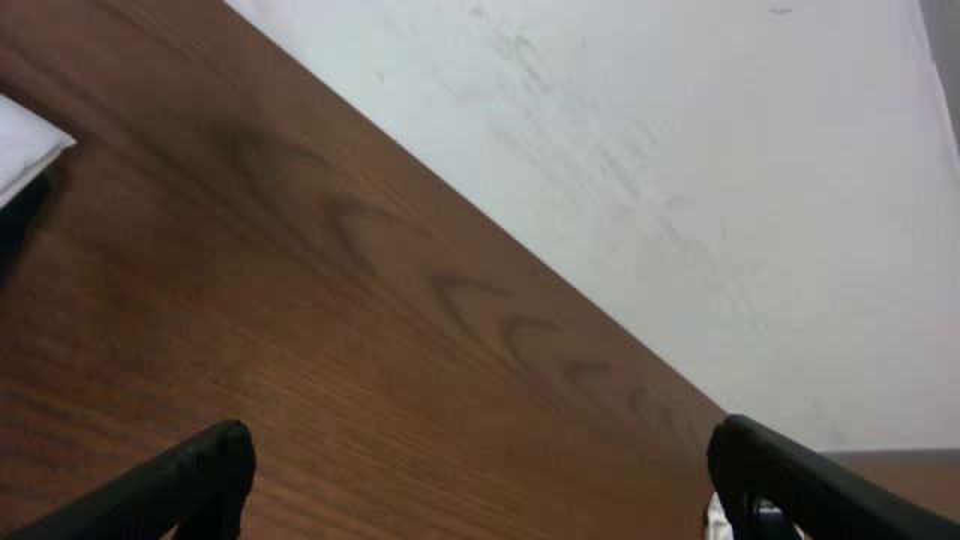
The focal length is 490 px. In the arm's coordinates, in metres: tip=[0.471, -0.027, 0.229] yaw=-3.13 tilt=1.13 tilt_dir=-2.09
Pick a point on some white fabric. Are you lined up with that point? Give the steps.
White fabric: pixel (35, 141)
Where the gripper would land if lowered straight down: (133, 472)
Error right in the picture ≈ -0.085 m
Error up in the picture ≈ 0.125 m
Picture right, in the arm's axes = (cos(yaw), sin(yaw)) = (cos(-3.13), sin(-3.13)) = (-1.000, -0.012)
Picture up, in the arm's axes = (-sin(yaw), cos(yaw)) = (0.012, -1.000)
Move = error right × picture right + error up × picture up = -0.085 × (-1.000, -0.012) + 0.125 × (0.012, -1.000) = (0.087, -0.124) m
Goal = tip + move = (0.471, -0.027) + (0.087, -0.124) = (0.558, -0.151) m
Length of the move = √(0.087² + (-0.124)²) = 0.151 m
Lined up (within 0.02 m)? 0.151 ≥ 0.02, so no
